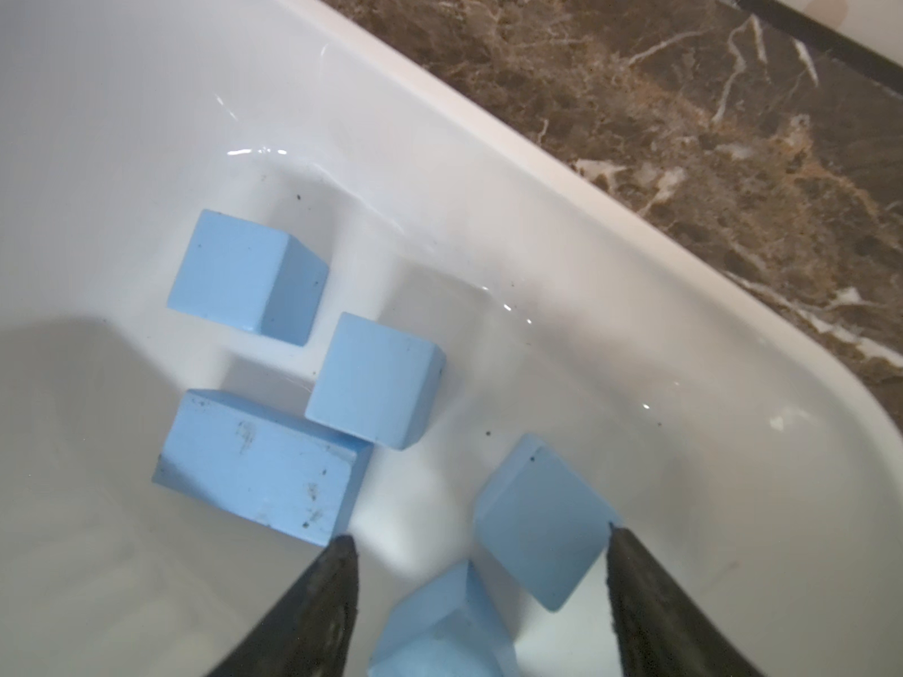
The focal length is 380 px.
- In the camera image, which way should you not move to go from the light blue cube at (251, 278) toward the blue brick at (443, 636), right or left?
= left
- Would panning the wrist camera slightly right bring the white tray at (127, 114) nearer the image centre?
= no
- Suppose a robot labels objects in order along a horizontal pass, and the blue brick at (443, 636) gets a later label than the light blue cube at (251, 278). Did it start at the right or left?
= left
